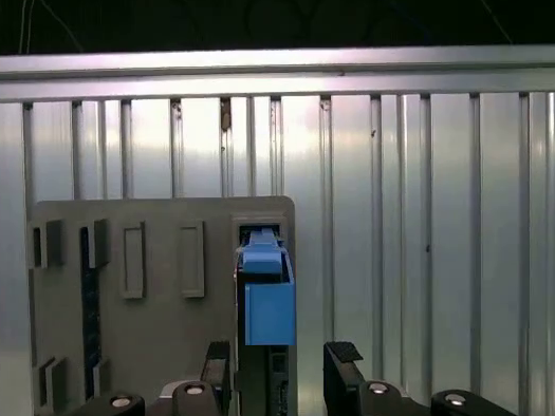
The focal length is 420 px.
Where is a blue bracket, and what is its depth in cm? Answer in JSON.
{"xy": [270, 301], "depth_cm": 17.8}
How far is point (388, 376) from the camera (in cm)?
34.1
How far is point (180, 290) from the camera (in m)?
0.329
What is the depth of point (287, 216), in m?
0.331
